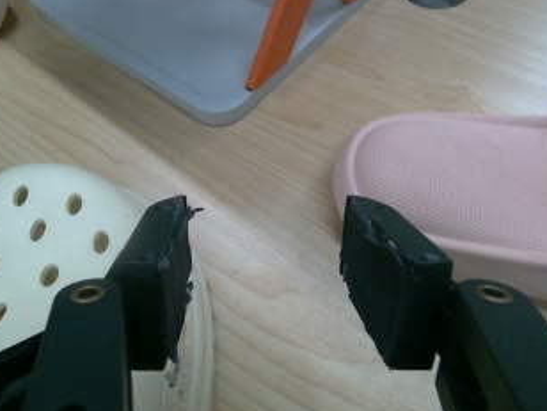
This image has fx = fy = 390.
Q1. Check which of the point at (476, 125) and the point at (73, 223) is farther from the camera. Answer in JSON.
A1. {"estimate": "point at (476, 125)"}

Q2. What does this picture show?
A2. It shows a gripper's view of a cream shoe, a pink slide and a grey base with an orange piece on a wood-grain surface.

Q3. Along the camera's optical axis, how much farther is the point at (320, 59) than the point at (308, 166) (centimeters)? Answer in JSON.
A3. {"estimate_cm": 4.3}

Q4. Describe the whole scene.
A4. Two dark gripper fingers reach over a light wood-grain surface. A cream shoe with round holes is on the left and a pink slide is on the right. Behind them is a grey tray-like base with an orange upright piece on it.

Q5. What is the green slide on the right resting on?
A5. The slide is pink, and it's on a wood-grain surface.

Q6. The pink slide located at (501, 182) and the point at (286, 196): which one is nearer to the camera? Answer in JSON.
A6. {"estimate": "pink slide located at (501, 182)"}

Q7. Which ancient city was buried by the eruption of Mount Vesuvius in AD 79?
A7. Pompeii was buried by that eruption.

